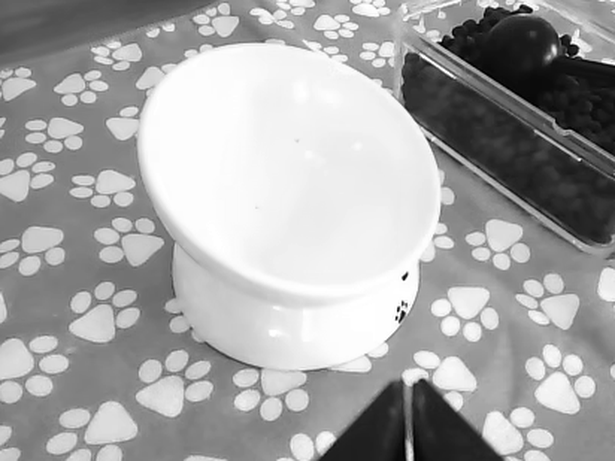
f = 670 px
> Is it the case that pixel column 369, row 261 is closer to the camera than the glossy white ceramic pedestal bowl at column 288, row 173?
yes
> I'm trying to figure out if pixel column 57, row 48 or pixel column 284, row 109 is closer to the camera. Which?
pixel column 284, row 109
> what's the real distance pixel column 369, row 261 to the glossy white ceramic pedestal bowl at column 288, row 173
about 7.2 cm
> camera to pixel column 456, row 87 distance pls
about 36.5 cm
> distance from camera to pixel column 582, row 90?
about 38.6 cm
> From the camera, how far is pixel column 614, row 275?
about 32.7 cm
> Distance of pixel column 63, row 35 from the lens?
about 48.0 cm
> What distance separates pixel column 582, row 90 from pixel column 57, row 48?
about 33.6 cm
